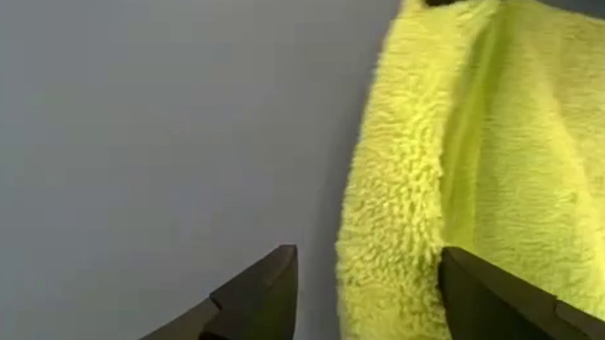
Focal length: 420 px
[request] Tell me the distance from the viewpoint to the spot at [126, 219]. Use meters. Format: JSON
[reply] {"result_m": 0.147}
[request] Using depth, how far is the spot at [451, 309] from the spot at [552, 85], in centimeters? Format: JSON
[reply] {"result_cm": 10.5}
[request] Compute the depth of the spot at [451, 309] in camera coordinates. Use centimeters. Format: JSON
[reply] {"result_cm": 9.3}
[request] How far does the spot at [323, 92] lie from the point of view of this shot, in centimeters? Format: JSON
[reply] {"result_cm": 17.4}
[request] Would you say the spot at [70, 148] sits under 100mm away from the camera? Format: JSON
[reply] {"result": false}
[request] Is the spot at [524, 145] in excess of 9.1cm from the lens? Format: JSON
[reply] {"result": true}
